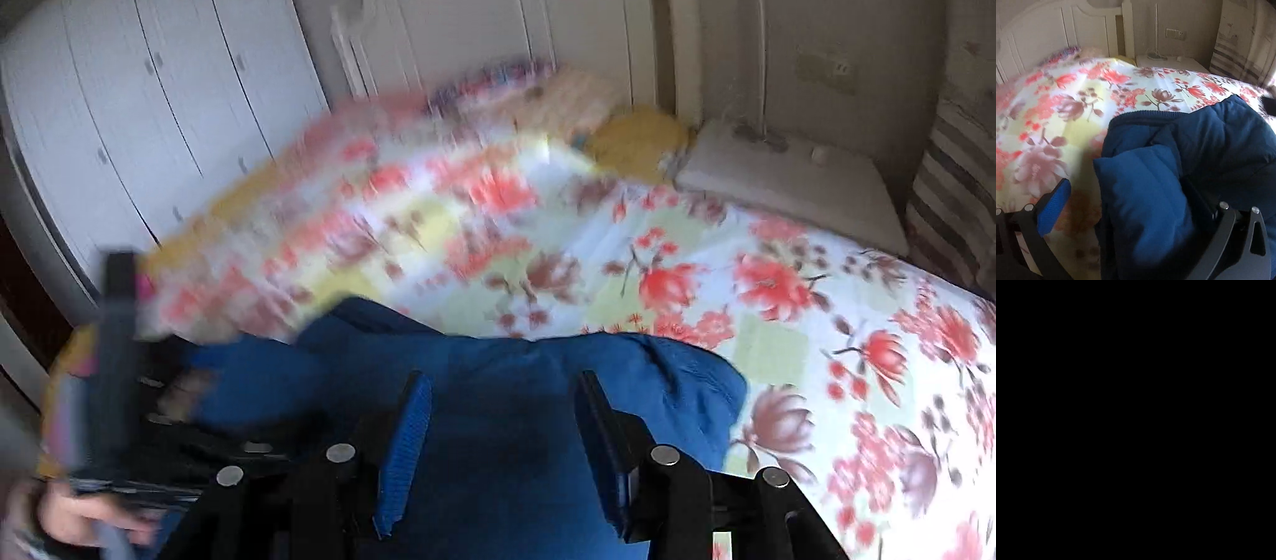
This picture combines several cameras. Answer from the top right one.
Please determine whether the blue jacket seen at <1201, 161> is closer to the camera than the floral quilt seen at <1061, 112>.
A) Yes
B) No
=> A)
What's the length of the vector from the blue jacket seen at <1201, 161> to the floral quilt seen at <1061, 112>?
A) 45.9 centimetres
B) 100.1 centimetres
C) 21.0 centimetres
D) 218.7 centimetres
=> C)
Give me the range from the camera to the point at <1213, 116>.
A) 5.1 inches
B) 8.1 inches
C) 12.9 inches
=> A)
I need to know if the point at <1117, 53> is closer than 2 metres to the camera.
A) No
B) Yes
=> B)
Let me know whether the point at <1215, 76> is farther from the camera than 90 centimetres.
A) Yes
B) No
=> B)
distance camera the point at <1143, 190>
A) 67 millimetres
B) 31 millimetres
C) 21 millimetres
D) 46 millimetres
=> A)
